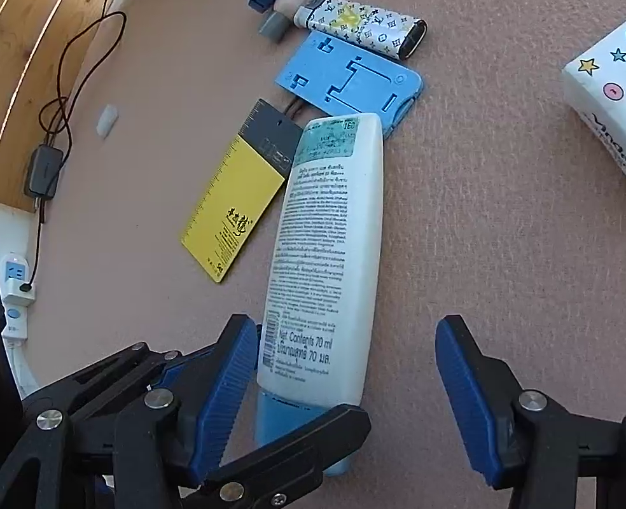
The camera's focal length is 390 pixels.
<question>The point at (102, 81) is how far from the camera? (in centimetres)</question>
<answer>From where the picture was taken, the point at (102, 81) is about 40.9 centimetres away.</answer>
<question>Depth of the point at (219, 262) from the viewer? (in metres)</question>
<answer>The point at (219, 262) has a depth from the camera of 0.211 metres.</answer>
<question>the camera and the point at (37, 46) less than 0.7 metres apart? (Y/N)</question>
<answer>Y</answer>
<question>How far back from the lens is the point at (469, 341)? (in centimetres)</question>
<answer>The z-distance from the camera to the point at (469, 341) is 10.2 centimetres.</answer>
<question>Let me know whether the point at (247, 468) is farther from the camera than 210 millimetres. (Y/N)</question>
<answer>N</answer>
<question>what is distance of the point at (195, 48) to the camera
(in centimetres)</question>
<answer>In camera coordinates, the point at (195, 48) has a depth of 27.6 centimetres.</answer>
